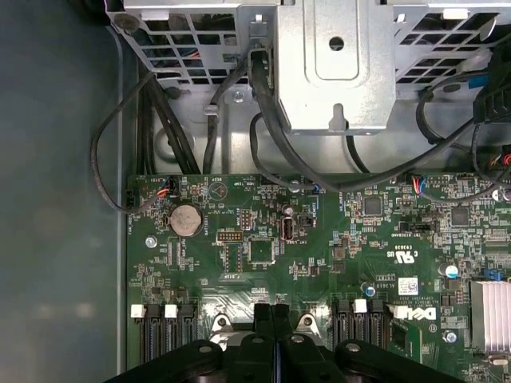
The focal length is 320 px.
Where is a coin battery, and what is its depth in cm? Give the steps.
Position in the image: (185, 218)
Opposite edges: (173, 231), (199, 208)
Size in the image = √((199 − 173)² + (231 − 208)²) = 35 px
Actual size ≈ 2.2 cm
Distance from the camera = focal length × actual size / size in the image = 320 × 2.2 / 35 = 20.1 cm
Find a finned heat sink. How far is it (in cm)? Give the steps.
Position in the image: (489, 315)
Opposite edges: (490, 281), (490, 353)
Size in the image = 353 − 281 = 72 px
Actual size ≈ 4.5 cm
Distance from the camera = focal length × actual size / size in the image = 320 × 4.5 / 72 = 20.0 cm
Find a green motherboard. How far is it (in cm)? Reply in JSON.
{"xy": [319, 255], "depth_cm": 20.8}
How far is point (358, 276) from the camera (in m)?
0.207
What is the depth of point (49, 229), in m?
0.133
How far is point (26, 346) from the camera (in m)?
0.119
